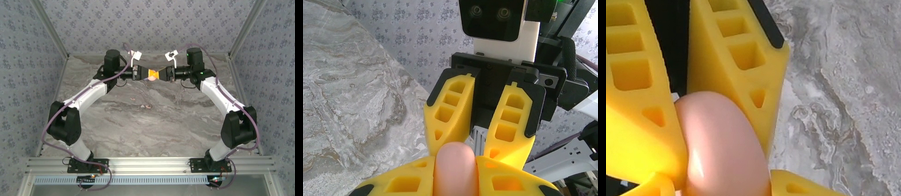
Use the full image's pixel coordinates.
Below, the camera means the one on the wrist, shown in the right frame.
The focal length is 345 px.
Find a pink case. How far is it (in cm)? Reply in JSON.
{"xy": [724, 188], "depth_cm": 7.9}
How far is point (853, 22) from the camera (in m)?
0.497
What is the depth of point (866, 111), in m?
0.403
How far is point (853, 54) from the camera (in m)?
0.464
